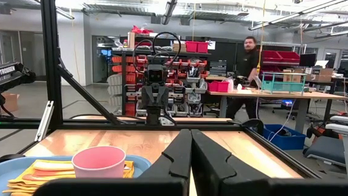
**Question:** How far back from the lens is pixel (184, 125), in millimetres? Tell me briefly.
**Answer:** Pixel (184, 125) is at a depth of 771 millimetres.

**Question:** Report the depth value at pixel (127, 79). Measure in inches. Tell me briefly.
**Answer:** Looking through the camera, pixel (127, 79) is about 97.5 inches away.

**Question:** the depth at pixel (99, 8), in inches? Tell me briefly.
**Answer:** The camera is separated from pixel (99, 8) by 193.2 inches.

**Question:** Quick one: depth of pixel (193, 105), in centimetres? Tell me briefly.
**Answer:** The z-distance from the camera to pixel (193, 105) is 236.7 centimetres.

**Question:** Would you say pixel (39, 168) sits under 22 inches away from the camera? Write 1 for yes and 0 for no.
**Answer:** 1

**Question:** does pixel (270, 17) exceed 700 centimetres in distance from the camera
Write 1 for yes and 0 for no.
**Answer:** 0

